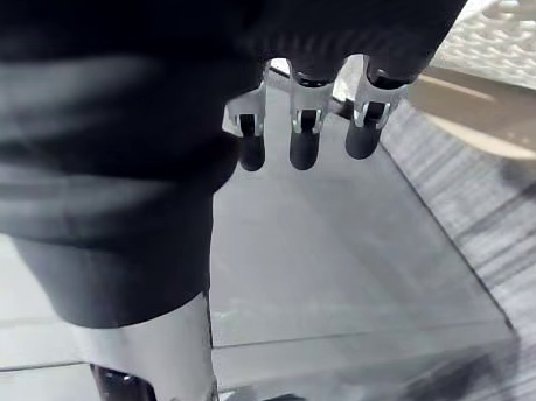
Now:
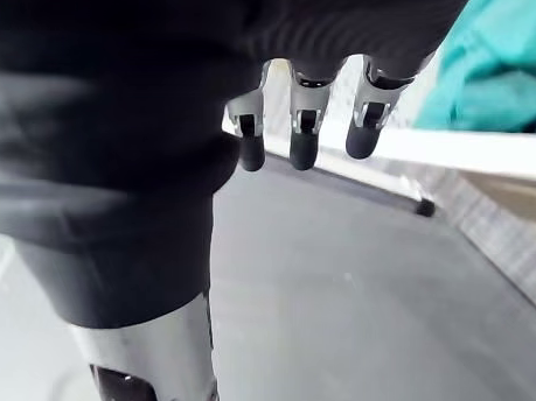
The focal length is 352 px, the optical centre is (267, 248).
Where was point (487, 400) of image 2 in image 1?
[368, 285]
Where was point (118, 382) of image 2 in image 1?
on the gripper
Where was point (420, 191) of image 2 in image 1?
[346, 91]
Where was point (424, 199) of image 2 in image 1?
[348, 100]
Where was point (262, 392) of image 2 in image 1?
hidden
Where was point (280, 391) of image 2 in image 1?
hidden
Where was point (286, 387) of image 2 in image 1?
hidden
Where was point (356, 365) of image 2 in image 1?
[253, 254]
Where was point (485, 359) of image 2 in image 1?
[374, 252]
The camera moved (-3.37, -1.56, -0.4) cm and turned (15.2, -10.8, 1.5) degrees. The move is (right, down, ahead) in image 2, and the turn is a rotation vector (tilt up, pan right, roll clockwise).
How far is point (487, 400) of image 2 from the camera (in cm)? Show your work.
In image 1: (368, 285)
Lens distortion: small
Without the rotation = (368, 285) rotated by (-15.2, 10.8, -1.5) degrees = (458, 388)
Shift in x = 458 − 487 = -29 px
Pixels from centre = 458 − 267 = 191 px
Depth = (focal length × move right − pixels from centre × move ahead) ÷ shift = (352 × (-3.37) − 191 × (-0.4)) ÷ (-29) = (-1186.24 − (-76.4)) ÷ (-29) = -1109.84 ÷ (-29) = 38.3 cm
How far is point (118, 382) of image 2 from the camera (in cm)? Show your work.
In image 1: it moves with the camera, so can't triangulate
Depth ≈ 6.8 cm
